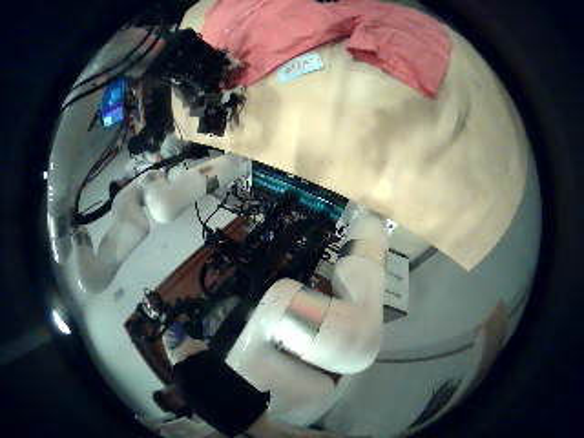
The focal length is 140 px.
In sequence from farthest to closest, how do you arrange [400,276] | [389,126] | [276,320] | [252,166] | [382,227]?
[400,276] → [252,166] → [382,227] → [389,126] → [276,320]

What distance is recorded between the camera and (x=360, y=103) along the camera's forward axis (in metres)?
0.168

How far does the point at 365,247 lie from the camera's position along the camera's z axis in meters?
0.212

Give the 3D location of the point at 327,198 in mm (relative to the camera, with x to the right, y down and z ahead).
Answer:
(109, -47, 366)

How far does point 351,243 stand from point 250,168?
1.233 ft

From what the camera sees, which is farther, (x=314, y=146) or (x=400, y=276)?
(x=400, y=276)

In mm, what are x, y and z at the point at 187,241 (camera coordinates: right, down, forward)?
(-1237, 327, 1449)

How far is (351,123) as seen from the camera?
0.648 feet

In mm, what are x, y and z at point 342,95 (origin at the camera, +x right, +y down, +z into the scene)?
(92, -202, 176)

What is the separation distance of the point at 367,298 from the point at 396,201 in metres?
0.191

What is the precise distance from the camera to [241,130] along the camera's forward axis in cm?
32.4

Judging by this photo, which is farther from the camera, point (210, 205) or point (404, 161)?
point (210, 205)

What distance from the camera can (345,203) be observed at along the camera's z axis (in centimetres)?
34.2

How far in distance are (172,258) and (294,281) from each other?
1746 millimetres

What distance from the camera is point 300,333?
0.123m

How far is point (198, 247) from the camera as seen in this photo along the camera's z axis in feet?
4.706

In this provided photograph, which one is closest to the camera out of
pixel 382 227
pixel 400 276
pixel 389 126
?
pixel 389 126

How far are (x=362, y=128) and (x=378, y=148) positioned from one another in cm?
4.5

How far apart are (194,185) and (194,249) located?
1.466m

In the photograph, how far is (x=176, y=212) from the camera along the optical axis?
0.288 meters

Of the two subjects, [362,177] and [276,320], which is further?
[362,177]

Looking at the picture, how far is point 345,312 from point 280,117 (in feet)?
1.166

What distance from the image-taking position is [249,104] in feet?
0.878
